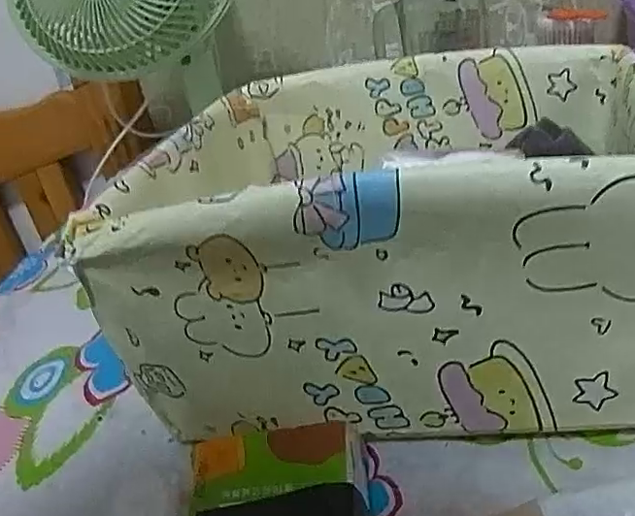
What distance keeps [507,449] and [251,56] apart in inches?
23.03

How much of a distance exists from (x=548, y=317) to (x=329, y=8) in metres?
0.552

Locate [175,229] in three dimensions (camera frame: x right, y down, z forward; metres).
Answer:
(-0.040, -0.009, 0.163)

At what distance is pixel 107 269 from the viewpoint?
176mm

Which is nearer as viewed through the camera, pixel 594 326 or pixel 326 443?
pixel 594 326

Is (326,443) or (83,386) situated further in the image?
(83,386)

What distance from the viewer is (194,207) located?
0.162 metres

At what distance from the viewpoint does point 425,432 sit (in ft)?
0.611

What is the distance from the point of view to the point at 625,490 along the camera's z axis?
0.445 feet

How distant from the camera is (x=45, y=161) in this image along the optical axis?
0.750 m

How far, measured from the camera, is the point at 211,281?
0.570 ft

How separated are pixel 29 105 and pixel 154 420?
64.3 cm

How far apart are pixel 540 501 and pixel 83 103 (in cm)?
69.8

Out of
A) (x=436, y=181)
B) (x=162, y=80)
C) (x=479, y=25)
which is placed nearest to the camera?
(x=436, y=181)

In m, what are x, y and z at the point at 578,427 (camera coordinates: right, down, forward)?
(0.082, 0.053, 0.170)

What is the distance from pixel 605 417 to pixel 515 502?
0.040 m

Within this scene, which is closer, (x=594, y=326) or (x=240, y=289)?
(x=594, y=326)

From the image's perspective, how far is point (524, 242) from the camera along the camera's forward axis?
0.466ft

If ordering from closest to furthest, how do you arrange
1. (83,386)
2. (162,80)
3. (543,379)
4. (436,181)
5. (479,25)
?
(436,181), (543,379), (83,386), (479,25), (162,80)

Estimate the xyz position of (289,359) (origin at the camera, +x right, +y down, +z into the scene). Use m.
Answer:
(-0.009, 0.031, 0.183)

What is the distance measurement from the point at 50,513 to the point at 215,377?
10.5 centimetres

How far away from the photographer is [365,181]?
144mm

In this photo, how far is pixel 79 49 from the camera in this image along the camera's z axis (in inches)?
18.10
